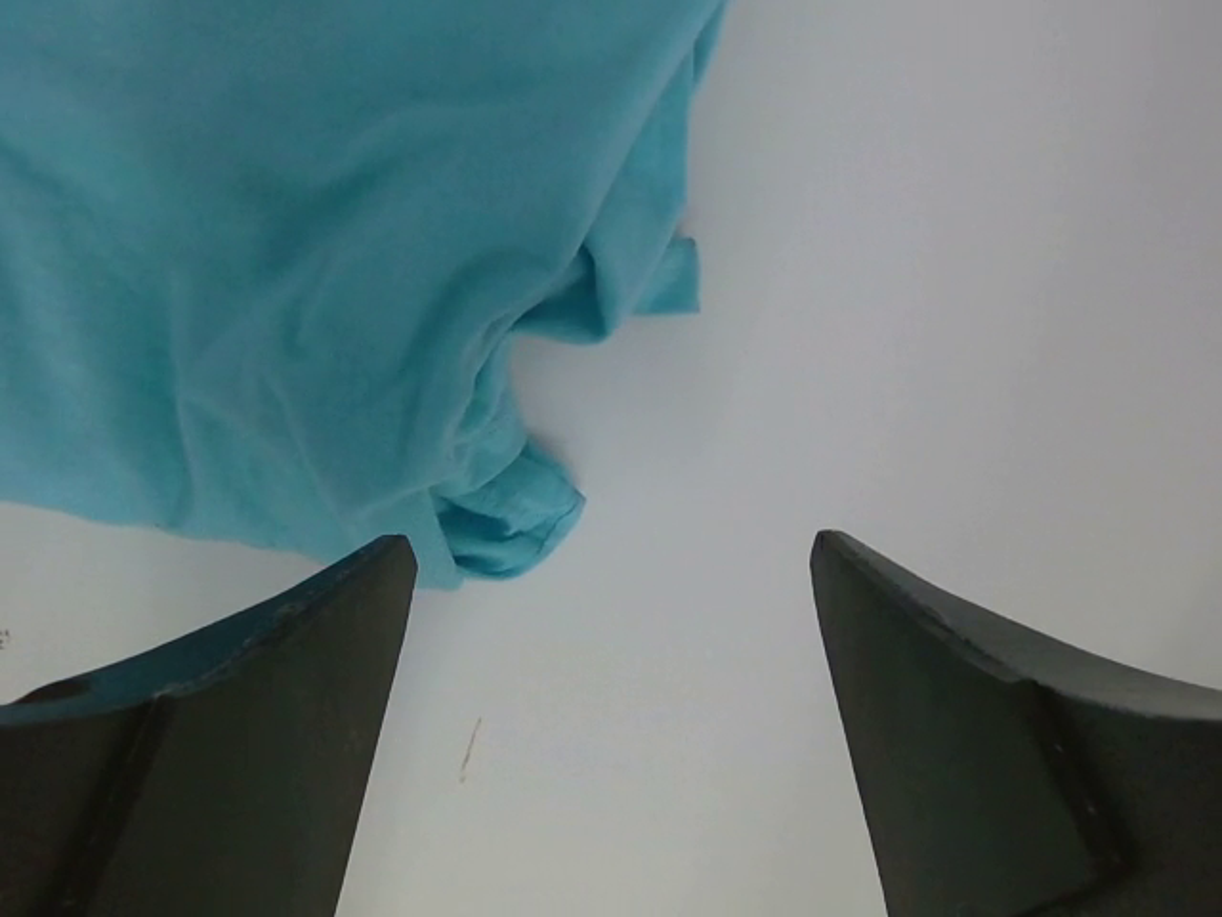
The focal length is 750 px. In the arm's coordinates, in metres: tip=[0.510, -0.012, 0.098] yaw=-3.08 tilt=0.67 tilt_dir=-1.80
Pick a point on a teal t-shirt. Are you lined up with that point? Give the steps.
Teal t-shirt: pixel (249, 247)
Where the gripper would land if lowered straight down: (550, 463)
Gap right in the image ≈ -0.072 m
Gap up in the image ≈ 0.061 m
Image right, in the arm's axes = (cos(yaw), sin(yaw)) = (cos(-3.08), sin(-3.08)) = (-0.998, -0.062)
Image up, in the arm's axes = (-sin(yaw), cos(yaw)) = (0.062, -0.998)
Move = gap right × image right + gap up × image up = -0.072 × (-0.998, -0.062) + 0.061 × (0.062, -0.998) = (0.076, -0.056) m
Goal = tip + move = (0.510, -0.012) + (0.076, -0.056) = (0.586, -0.068) m
Distance to move = √(0.076² + (-0.056)²) = 0.094 m
Lined up (within 0.02 m)? 0.094 ≥ 0.02, so no
